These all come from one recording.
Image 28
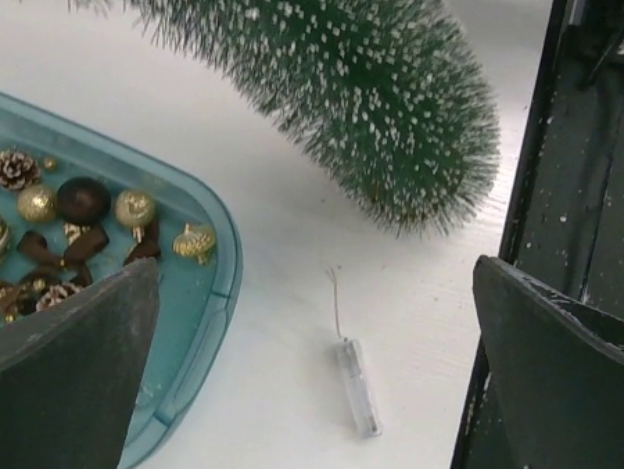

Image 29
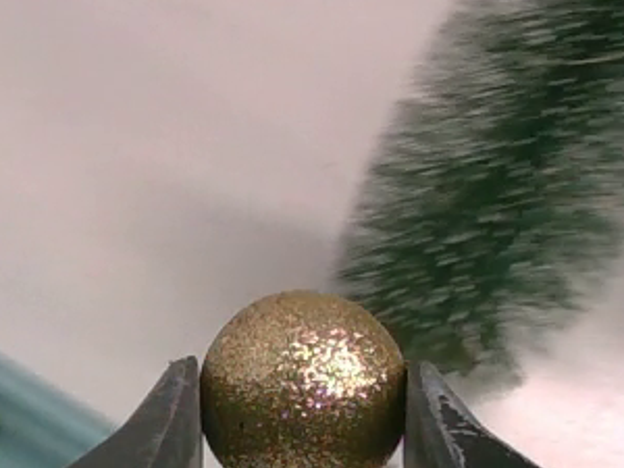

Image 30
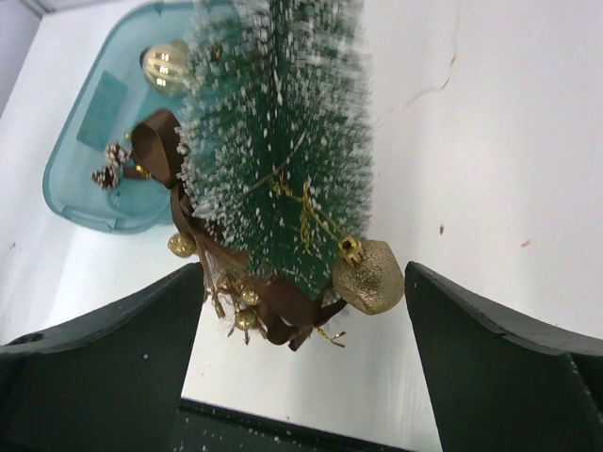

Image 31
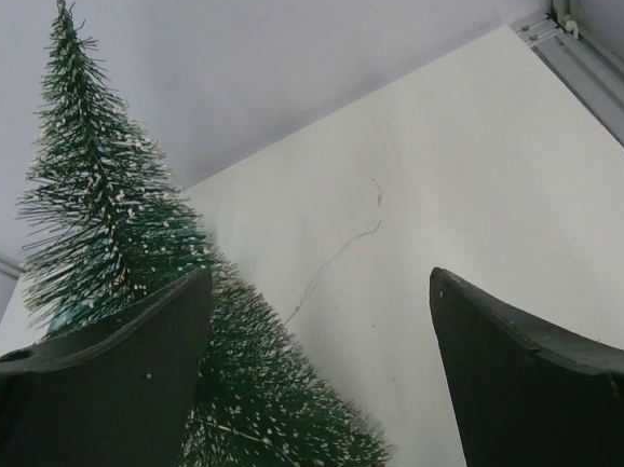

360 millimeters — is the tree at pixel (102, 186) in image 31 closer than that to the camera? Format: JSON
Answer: {"result": true}
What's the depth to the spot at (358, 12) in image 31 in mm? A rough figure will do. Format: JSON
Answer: {"result_mm": 612}
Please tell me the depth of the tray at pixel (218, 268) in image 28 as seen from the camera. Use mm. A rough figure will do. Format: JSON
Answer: {"result_mm": 418}
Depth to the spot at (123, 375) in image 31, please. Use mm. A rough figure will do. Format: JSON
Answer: {"result_mm": 86}
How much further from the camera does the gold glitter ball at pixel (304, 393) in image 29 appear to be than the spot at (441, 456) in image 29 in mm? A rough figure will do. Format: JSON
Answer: {"result_mm": 37}
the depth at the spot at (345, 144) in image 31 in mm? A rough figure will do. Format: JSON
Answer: {"result_mm": 656}
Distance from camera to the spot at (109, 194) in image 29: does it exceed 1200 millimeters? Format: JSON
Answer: {"result": false}
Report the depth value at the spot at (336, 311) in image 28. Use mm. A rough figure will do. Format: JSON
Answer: {"result_mm": 484}
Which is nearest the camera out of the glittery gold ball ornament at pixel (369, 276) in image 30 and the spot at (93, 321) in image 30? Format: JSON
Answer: {"result": "spot at (93, 321) in image 30"}
